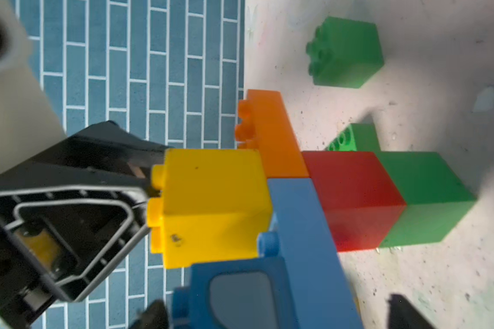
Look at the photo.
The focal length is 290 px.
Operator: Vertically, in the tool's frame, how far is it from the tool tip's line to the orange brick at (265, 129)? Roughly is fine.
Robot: Roughly 31 millimeters up.
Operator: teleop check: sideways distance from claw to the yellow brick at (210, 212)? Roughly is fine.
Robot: Something like 21 millimeters left.
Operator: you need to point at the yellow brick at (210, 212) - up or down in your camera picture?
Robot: Up, in the image.
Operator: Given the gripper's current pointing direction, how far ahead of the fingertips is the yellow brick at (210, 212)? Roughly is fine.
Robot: I'd say 17 millimeters.
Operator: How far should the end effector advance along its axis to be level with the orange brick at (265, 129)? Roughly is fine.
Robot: Looks like 64 millimeters.
